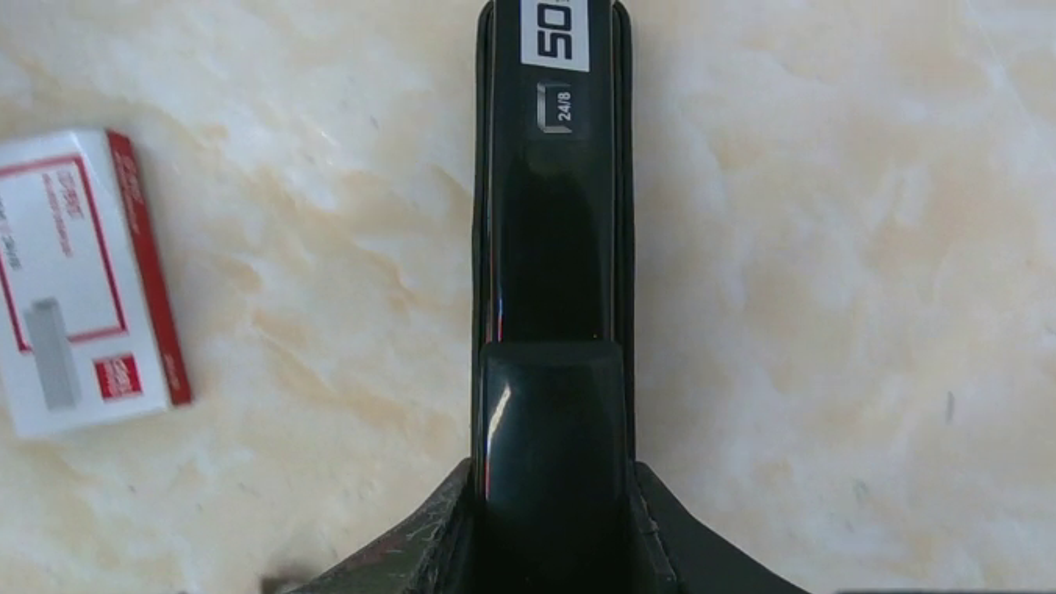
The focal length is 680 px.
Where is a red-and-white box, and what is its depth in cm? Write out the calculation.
Position in the image: (50, 202)
Opposite edges: (35, 137), (103, 420)
Size in pixels = √((103 - 35)² + (420 - 137)²) = 291 px
Actual size ≈ 6.8 cm
Depth = focal length × actual size / size in pixels = 680 × 6.8 / 291 = 15.9 cm
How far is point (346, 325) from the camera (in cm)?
17.2
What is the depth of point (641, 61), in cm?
16.9
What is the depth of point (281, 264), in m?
0.171
